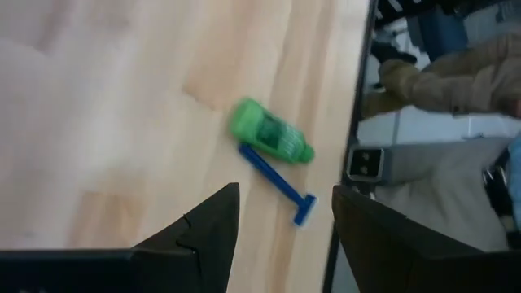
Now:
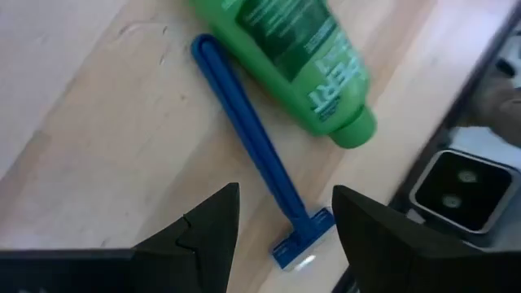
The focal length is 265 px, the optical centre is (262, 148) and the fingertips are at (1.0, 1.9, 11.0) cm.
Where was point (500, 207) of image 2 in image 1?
[381, 165]
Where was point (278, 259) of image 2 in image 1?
[296, 223]
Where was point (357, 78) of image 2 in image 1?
[298, 136]
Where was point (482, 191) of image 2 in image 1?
[372, 161]
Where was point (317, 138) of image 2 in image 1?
[293, 163]
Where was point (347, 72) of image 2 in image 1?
[293, 136]
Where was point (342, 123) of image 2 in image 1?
[300, 154]
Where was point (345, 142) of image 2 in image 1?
[304, 161]
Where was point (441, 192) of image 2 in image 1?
[359, 167]
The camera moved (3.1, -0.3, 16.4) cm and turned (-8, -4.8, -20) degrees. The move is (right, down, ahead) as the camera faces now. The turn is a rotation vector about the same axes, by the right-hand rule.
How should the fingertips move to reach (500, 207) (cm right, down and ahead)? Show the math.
Match in image 1: (381, 165)
Lens distortion: small
Corrected for the turn = (381, 165) rotated by (8, 4.8, 20) degrees = (400, 174)
Parallax in x = 400 - 500 = -100 px
Pixels from centre = 400 - 262 = 138 px
Depth = (focal length * move right - pixels from centre * move ahead) / parallax = (265 * 3.1 - 138 * 16.4) / (-100) = (821.5 - 2263.2) / (-100) = -1441.7 / (-100) = 14.4 cm
Right of the camera: about 13.1 cm
Down from the camera: about 3.3 cm
Offset = (right, down, depth) - fingertips = (13.1, 3.3, 14.4) - (1.0, 1.9, 11.0) = (12.1, 1.4, 3.4) cm
Between the fingers? no
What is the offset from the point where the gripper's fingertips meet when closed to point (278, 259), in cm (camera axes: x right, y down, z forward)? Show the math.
Match in image 1: (296, 223)
Lens distortion: small
Corrected for the turn = (296, 223) rotated by (8, 4.8, 20) degrees = (296, 196)
Parallax in y = 196 - 259 = -63 px
Pixels from centre = 196 - 148 = 48 px
Depth = (focal length * move down - pixels from centre * move ahead) / parallax = (265 * (-0.3) - 48 * 16.4) / (-63) = (-79.5 - 787.2) / (-63) = -866.7 / (-63) = 13.8 cm
Right of the camera = (x - centre x) * depth / focal length = (278 - 262) * 13.8 / 265 = 0.8 cm
Down from the camera = (y - centre y) * depth / focal length = (259 - 148) * 13.8 / 265 = 5.8 cm
Offset = (right, down, depth) - fingertips = (0.8, 5.8, 13.8) - (1.0, 1.9, 11.0) = (-0.2, 3.9, 2.8) cm
Between the fingers? no
